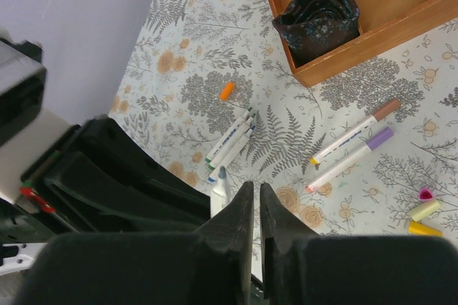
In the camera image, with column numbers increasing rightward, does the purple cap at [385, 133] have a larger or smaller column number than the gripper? larger
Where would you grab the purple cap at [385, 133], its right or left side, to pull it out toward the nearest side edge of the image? right
